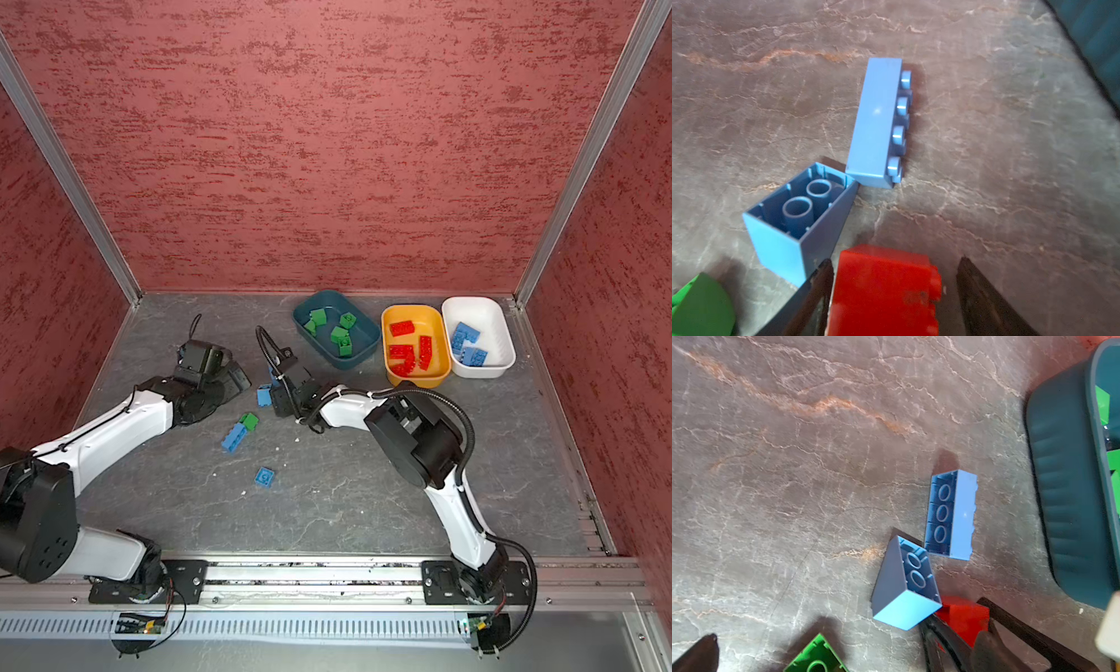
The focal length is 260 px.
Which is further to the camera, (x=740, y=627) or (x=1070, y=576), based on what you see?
(x=1070, y=576)

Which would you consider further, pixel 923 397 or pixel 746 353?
pixel 923 397

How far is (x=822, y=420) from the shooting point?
7.39 inches

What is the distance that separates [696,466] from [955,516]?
18.3 cm

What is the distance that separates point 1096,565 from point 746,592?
0.291m

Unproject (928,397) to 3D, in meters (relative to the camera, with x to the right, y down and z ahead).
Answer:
(0.026, -0.089, 0.242)

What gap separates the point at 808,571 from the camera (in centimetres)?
17.7

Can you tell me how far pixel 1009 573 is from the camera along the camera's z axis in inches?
11.12

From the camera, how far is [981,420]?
0.275 m

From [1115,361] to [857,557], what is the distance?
323 mm

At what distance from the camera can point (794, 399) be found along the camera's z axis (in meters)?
0.177

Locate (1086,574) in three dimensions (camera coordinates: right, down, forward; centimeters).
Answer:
(16.9, 6.0, 27.6)

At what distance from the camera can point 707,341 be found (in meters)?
0.148

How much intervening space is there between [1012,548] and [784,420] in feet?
0.797

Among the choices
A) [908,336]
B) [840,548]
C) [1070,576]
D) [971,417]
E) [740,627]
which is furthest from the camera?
[1070,576]

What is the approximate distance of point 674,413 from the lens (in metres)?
0.136

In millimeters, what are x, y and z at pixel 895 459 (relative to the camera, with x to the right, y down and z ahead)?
(-3, -35, 220)

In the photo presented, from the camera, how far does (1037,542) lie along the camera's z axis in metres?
0.307

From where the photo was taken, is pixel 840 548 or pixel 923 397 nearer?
pixel 840 548

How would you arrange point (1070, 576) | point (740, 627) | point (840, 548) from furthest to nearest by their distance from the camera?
point (1070, 576) > point (840, 548) > point (740, 627)

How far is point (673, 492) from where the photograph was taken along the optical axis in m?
0.134

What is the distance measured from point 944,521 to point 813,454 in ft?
0.372

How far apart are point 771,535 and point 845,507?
57 millimetres
